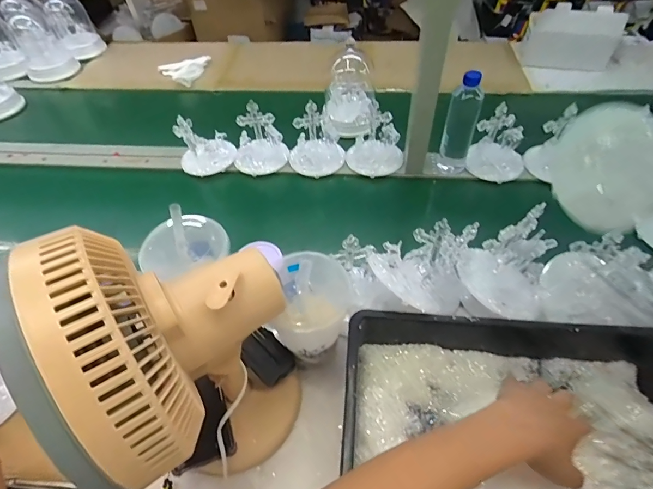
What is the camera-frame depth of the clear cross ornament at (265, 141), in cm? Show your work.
Opposite edges: (252, 99), (252, 176)
Actual span parallel to the image plane: about 17.4 cm
Apparent span = 176 - 99 = 77 px
Focal length: about 370 px
Distance = focal length * actual span / apparent span = 370 * 17.4 / 77 = 83.6 cm
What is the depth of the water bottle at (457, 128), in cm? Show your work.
Opposite edges: (473, 69), (447, 173)
Actual span parallel to the image plane: about 22.5 cm
Apparent span = sqrt((473 - 447)^2 + (173 - 69)^2) = 107 px
Distance = focal length * actual span / apparent span = 370 * 22.5 / 107 = 77.8 cm
